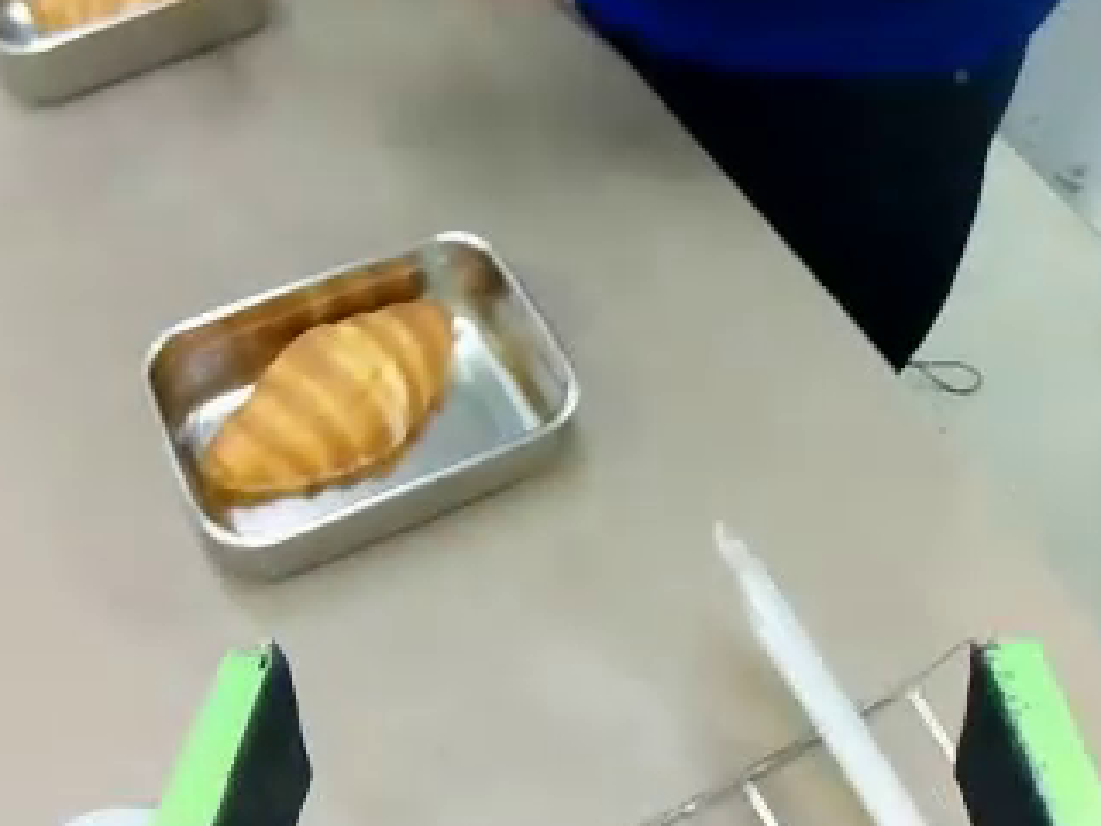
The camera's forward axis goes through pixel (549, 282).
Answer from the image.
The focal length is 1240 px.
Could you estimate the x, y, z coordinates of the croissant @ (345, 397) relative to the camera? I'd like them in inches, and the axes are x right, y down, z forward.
-3.7, 2.0, 22.6
